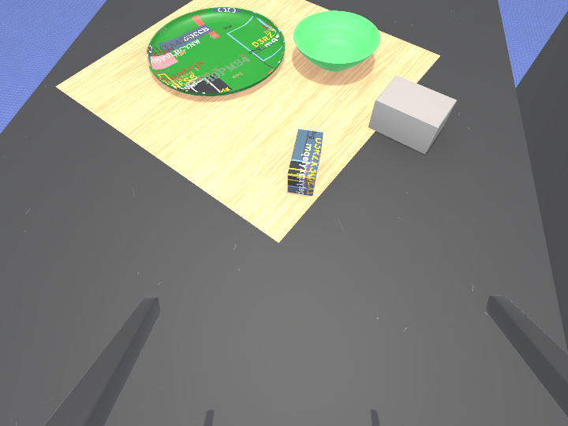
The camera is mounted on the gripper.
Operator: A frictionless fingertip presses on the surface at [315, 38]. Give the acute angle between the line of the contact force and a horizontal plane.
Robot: 45°
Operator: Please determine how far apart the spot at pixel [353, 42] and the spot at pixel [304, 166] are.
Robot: 23.5 centimetres
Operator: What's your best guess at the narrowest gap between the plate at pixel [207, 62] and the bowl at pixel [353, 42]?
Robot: 1.9 centimetres
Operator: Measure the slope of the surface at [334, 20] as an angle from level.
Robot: 54°
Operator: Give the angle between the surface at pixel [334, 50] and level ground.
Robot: 0°
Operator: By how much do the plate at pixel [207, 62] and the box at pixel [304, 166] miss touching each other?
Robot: 10.4 centimetres
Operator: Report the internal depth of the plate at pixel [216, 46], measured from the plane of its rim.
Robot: 1.2 centimetres
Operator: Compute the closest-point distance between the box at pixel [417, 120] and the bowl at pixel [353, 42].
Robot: 4.9 centimetres
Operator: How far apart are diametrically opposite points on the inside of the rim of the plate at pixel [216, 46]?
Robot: 17.7 centimetres
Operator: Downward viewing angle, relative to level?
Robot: 59°
